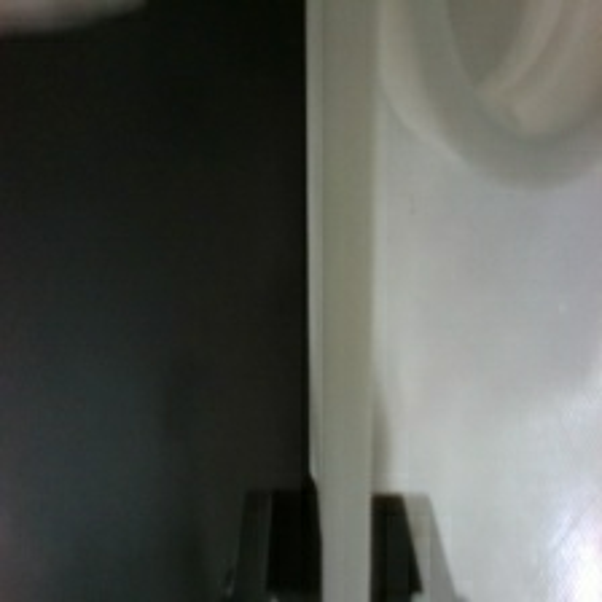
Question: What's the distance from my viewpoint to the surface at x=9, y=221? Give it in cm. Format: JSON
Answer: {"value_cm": 11.8}

